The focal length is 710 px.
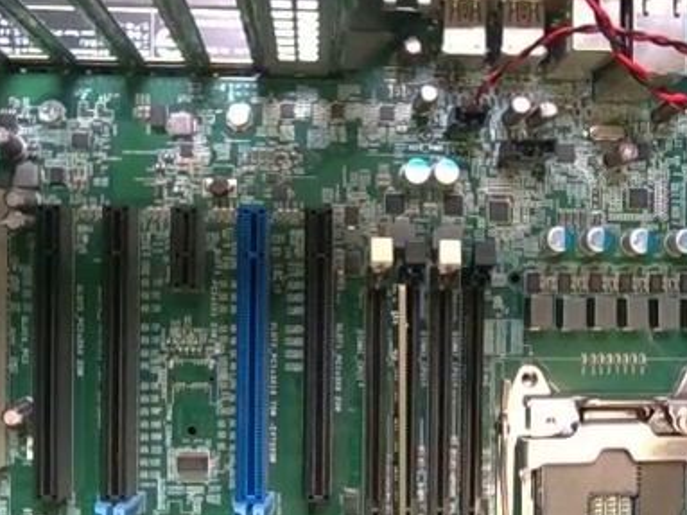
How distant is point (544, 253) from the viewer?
9.03 inches

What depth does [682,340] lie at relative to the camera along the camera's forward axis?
0.229 m

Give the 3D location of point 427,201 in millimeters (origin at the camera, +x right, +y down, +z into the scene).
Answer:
(27, -18, 229)

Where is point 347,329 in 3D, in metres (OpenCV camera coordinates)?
(0.001, 0.023, 0.225)

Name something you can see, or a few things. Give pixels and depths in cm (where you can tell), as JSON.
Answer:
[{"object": "ram", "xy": [402, 401]}, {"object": "CPU socket", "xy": [614, 492], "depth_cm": 22.3}]

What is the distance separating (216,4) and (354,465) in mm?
154

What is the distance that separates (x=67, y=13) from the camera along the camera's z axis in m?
0.228

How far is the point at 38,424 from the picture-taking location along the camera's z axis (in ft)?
0.695

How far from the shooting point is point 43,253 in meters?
0.216

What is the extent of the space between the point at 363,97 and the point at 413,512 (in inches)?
5.26

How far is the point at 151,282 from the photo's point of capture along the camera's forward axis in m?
0.224

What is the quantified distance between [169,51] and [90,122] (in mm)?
34

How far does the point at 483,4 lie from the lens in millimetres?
216

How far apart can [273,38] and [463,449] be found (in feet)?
0.448

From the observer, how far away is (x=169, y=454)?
220 millimetres
